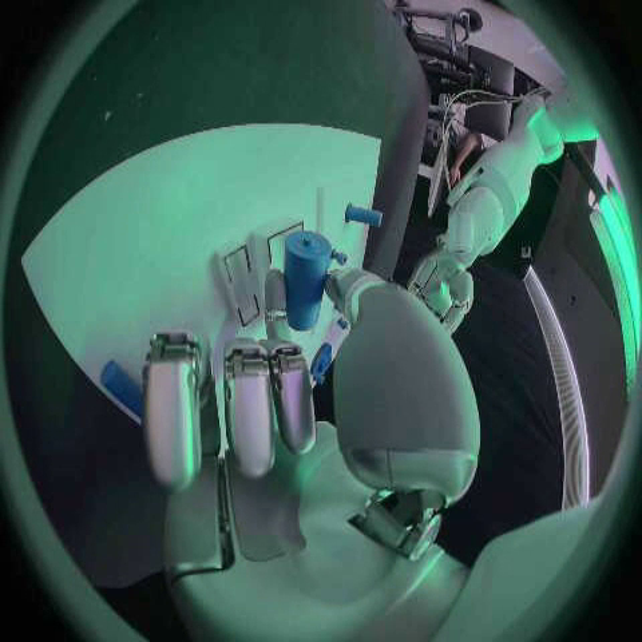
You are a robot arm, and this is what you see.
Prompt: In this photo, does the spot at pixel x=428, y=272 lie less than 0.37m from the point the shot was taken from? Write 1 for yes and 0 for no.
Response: 1

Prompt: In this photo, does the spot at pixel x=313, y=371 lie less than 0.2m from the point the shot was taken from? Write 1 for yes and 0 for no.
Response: 0

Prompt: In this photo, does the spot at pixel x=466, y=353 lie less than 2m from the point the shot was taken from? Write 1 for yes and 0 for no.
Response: 1

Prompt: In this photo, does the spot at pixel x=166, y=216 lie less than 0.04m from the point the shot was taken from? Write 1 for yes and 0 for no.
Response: 0

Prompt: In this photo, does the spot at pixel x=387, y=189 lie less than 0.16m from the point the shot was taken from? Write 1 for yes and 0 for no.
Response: 0

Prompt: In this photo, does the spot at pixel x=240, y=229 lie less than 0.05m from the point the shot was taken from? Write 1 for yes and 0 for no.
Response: 0

